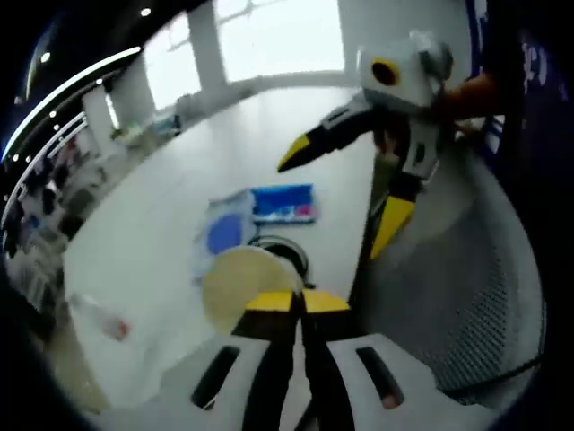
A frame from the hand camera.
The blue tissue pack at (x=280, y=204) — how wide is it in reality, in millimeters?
75 millimeters or so.
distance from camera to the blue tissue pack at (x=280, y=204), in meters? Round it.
I'd estimate 0.39 meters.
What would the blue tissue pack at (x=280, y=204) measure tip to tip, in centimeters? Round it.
About 12 centimeters.
